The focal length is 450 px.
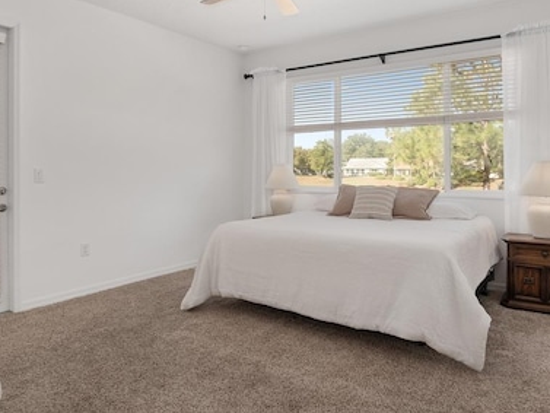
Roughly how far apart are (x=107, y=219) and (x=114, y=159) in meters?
0.58

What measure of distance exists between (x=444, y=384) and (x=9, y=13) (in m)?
3.91

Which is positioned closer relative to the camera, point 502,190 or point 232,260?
point 232,260

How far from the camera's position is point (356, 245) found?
2.96m

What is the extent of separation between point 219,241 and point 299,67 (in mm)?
2663

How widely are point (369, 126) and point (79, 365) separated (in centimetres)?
368

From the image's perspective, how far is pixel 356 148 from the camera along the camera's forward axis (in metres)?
5.09

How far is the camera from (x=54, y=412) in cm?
210

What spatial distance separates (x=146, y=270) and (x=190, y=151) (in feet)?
4.64

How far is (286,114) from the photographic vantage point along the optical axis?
5.50m

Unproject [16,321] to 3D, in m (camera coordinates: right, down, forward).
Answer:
(-1.90, 0.84, 3.30)

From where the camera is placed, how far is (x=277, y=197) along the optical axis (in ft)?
16.7

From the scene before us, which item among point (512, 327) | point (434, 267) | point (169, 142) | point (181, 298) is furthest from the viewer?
point (169, 142)

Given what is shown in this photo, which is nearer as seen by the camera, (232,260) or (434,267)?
(434,267)

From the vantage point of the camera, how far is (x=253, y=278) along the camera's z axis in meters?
3.40

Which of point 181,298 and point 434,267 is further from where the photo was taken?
point 181,298

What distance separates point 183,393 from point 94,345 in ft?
2.99

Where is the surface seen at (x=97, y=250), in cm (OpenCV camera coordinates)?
(-166, 40, 413)

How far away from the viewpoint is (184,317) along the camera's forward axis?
3410mm

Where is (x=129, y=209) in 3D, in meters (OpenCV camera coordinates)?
(-1.46, 0.02, 4.41)

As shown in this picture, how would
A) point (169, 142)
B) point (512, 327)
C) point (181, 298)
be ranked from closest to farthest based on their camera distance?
point (512, 327) → point (181, 298) → point (169, 142)

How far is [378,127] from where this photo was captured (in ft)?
16.1

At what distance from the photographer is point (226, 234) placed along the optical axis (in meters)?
3.58
